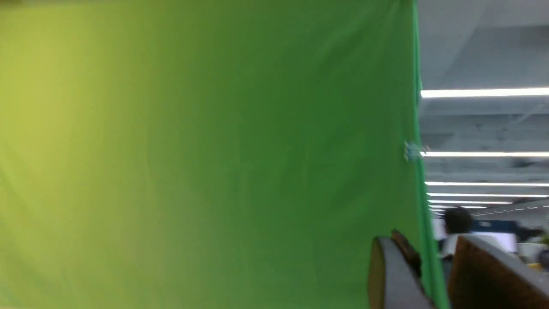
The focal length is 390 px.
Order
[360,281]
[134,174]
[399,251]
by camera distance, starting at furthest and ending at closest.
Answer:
1. [134,174]
2. [360,281]
3. [399,251]

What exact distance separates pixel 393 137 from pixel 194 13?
46.2 cm

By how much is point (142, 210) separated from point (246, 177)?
22.3cm

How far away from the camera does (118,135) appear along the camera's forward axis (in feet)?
2.627

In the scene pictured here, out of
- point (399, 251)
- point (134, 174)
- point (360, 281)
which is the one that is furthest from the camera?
point (134, 174)

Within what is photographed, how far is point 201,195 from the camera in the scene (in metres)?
0.748

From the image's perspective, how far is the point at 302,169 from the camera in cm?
71.1

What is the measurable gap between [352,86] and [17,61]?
2.404 feet

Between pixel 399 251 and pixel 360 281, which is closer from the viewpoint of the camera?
pixel 399 251

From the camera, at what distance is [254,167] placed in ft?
2.394

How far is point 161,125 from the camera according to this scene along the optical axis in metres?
0.781

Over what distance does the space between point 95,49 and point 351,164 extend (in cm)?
58.9

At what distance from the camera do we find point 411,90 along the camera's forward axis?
688 millimetres

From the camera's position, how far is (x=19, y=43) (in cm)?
86.4

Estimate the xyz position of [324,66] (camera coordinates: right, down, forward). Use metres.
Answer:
(0.077, -0.176, 0.720)

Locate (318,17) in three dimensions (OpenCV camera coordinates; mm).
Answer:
(68, -271, 735)

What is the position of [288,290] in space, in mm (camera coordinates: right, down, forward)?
(10, 230, 694)

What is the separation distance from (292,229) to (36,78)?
64.7cm

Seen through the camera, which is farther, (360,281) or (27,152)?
(27,152)

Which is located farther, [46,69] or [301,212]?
[46,69]

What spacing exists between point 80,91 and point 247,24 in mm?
383

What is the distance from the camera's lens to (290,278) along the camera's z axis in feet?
2.283

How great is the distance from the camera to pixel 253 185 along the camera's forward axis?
72.8 centimetres
